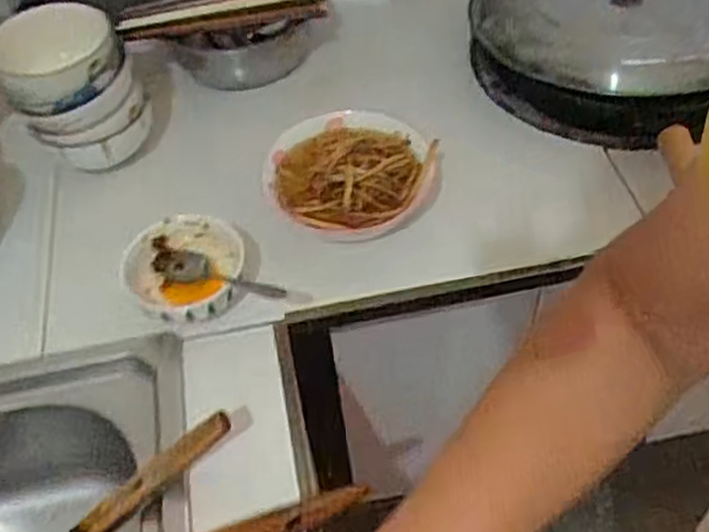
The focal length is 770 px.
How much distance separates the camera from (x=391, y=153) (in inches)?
30.59

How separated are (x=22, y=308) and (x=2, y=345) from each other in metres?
0.051

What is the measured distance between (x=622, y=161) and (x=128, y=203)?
546mm

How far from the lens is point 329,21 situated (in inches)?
36.38

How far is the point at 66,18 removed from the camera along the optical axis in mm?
786

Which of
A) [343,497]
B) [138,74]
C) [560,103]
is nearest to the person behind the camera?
[343,497]

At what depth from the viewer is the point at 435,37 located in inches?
43.60

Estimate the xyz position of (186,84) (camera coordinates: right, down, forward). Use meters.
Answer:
(-0.204, -0.220, 0.934)

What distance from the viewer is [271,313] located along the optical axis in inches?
27.72

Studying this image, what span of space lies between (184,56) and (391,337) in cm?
41.7

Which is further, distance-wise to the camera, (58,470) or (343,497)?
(58,470)

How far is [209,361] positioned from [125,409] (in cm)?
8.6

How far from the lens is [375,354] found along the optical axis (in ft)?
3.080

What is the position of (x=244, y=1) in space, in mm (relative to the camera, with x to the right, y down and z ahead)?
(-130, -312, 909)

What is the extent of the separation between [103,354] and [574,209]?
0.506m

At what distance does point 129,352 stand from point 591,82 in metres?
0.542

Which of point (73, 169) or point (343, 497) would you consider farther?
point (73, 169)

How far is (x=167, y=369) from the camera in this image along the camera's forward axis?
71.3 cm

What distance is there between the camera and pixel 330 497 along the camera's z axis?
588mm

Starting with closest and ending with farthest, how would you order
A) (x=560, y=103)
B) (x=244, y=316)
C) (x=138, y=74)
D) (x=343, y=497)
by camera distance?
(x=343, y=497), (x=244, y=316), (x=560, y=103), (x=138, y=74)

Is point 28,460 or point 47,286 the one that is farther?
point 47,286

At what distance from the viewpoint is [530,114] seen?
81.6 cm

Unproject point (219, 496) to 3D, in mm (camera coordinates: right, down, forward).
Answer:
(-123, 209, 700)
